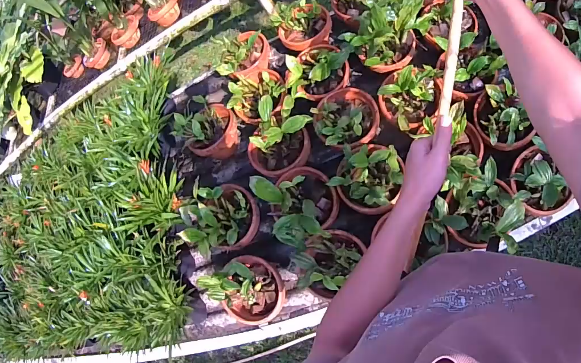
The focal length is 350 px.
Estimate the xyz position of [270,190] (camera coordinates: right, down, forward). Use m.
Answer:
(-0.046, 0.022, 0.796)

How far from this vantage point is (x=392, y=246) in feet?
1.492

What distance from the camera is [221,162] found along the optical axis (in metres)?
1.139

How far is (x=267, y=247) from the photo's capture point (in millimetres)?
1007

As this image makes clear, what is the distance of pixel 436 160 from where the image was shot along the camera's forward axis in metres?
0.454

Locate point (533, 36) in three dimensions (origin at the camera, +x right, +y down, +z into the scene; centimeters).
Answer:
(28.0, -17.0, 31.3)

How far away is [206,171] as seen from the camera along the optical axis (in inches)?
44.92

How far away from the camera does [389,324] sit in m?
0.361

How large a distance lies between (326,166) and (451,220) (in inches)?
16.79

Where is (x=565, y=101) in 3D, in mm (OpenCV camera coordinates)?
(291, -80, 283)

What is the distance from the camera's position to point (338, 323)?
43.4cm

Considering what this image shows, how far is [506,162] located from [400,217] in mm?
461

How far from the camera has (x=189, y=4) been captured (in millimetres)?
2152

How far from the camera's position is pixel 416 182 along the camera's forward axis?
1.540ft

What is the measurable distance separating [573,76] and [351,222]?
68.5 centimetres
